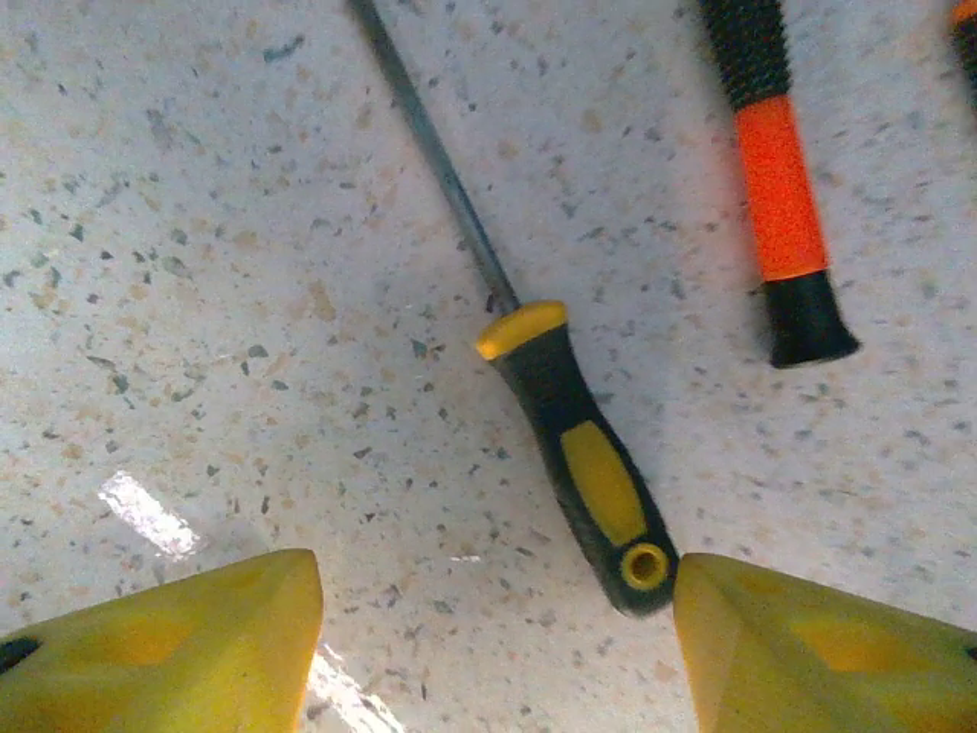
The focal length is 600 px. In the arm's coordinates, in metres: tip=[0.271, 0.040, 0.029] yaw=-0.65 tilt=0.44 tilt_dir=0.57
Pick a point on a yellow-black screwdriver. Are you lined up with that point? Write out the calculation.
Yellow-black screwdriver: pixel (588, 458)
Where the gripper would land: (478, 534)
Error right in the image ≈ 0.018 m
Error up in the image ≈ 0.018 m
Image right, in the arm's axes = (cos(yaw), sin(yaw)) = (cos(-0.65), sin(-0.65)) = (0.796, -0.605)
Image up, in the arm's axes = (-sin(yaw), cos(yaw)) = (0.605, 0.796)
Move = error right × image right + error up × image up = 0.018 × (0.796, -0.605) + 0.018 × (0.605, 0.796) = (0.025, 0.003) m
Goal = tip + move = (0.271, 0.040) + (0.025, 0.003) = (0.296, 0.043) m
Length of the move = √(0.025² + 0.003²) = 0.025 m
Lined up (within 0.02 m)? 0.025 ≥ 0.02, so no
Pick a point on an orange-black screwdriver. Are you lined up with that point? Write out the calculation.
Orange-black screwdriver: pixel (779, 184)
Where the gripper would land: (478, 534)
Error right in the image ≈ 0.053 m
Error up in the image ≈ 0.066 m
Image right, in the arm's axes = (cos(yaw), sin(yaw)) = (cos(-0.65), sin(-0.65)) = (0.796, -0.605)
Image up, in the arm's axes = (-sin(yaw), cos(yaw)) = (0.605, 0.796)
Move = error right × image right + error up × image up = 0.053 × (0.796, -0.605) + 0.066 × (0.605, 0.796) = (0.082, 0.020) m
Goal = tip + move = (0.271, 0.040) + (0.082, 0.020) = (0.353, 0.060) m
Length of the move = √(0.082² + 0.020²) = 0.084 m
Lined up (within 0.02 m)? 0.084 ≥ 0.02, so no
